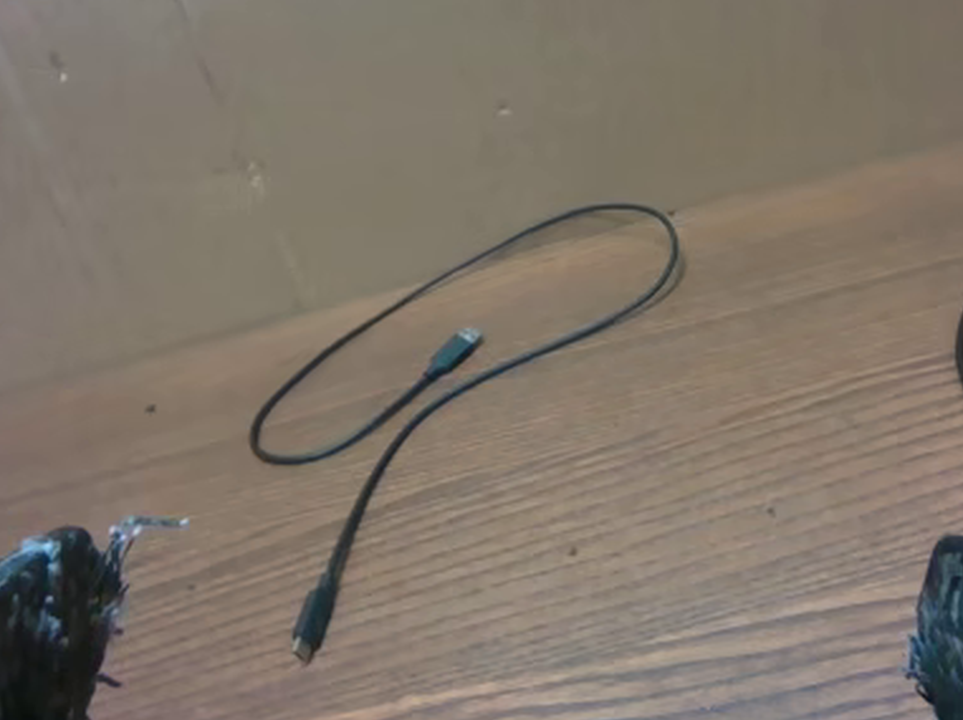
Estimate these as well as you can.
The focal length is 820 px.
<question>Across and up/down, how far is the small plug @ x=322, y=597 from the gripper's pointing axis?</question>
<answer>left 91 mm, down 207 mm</answer>
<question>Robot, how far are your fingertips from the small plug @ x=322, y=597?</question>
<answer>299 mm</answer>
